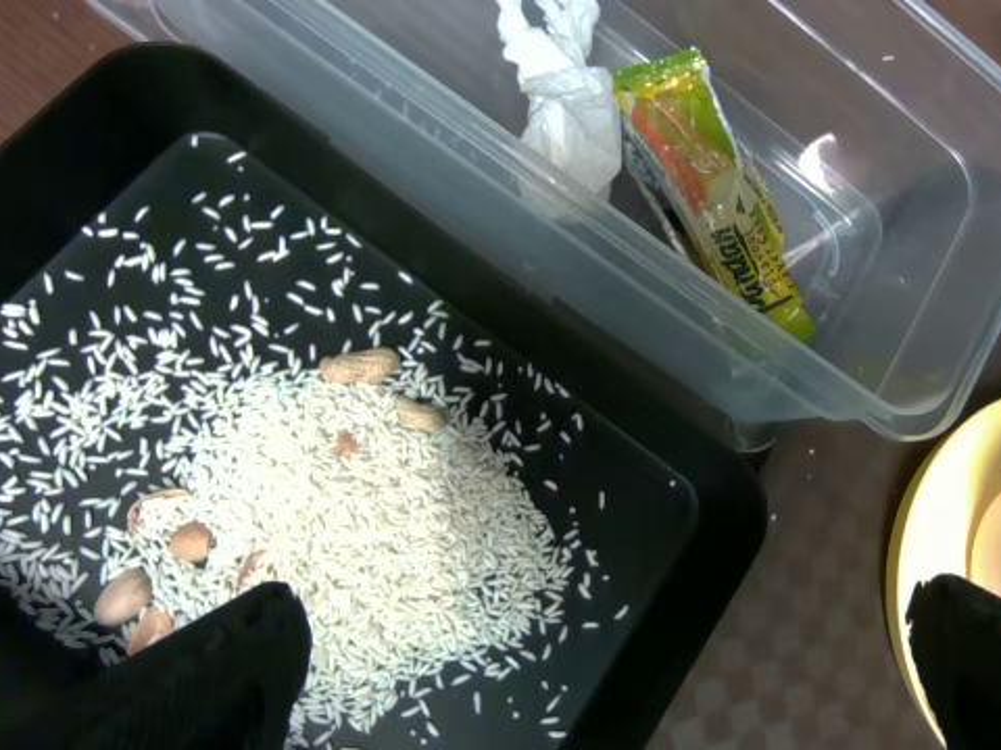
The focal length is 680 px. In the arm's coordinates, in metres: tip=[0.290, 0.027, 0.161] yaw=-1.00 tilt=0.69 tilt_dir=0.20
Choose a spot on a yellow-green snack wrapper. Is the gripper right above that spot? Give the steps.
Yellow-green snack wrapper: pixel (693, 169)
Spot straight below the gripper: (471, 543)
Error right in the image ≈ 0.080 m
Error up in the image ≈ 0.149 m
Image right, in the arm's axes = (cos(yaw), sin(yaw)) = (cos(-1.00), sin(-1.00)) = (0.540, -0.841)
Image up, in the arm's axes = (-sin(yaw), cos(yaw)) = (0.841, 0.540)
Move = error right · image right + error up · image up = 0.080 · (0.540, -0.841) + 0.149 · (0.841, 0.540) = (0.169, 0.013) m
New position = tip + move = (0.290, 0.027) + (0.169, 0.013) = (0.459, 0.040) m
Distance to move = √(0.169² + 0.013²) = 0.169 m
Lined up (within 0.02 m)? 0.169 ≥ 0.02, so no
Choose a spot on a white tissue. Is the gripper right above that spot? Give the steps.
White tissue: pixel (572, 134)
Spot straight below the gripper: (471, 543)
Error right in the image ≈ 0.027 m
Error up in the image ≈ 0.151 m
Image right, in the arm's axes = (cos(yaw), sin(yaw)) = (cos(-1.00), sin(-1.00)) = (0.540, -0.841)
Image up, in the arm's axes = (-sin(yaw), cos(yaw)) = (0.841, 0.540)
Move = error right · image right + error up · image up = 0.027 · (0.540, -0.841) + 0.151 · (0.841, 0.540) = (0.142, 0.059) m
New position = tip + move = (0.290, 0.027) + (0.142, 0.059) = (0.432, 0.086) m
Distance to move = √(0.142² + 0.059²) = 0.154 m
Lined up (within 0.02 m)? 0.154 ≥ 0.02, so no
